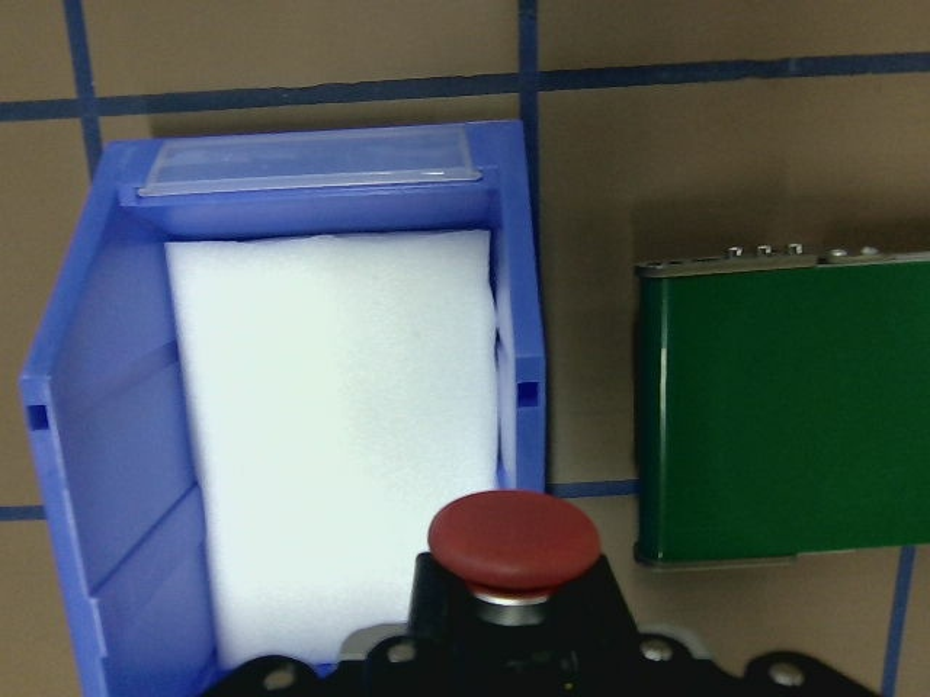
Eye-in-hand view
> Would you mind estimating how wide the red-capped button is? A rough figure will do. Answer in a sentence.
It's about 4 cm across.
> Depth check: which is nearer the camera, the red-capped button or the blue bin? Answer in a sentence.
The red-capped button sits closer.
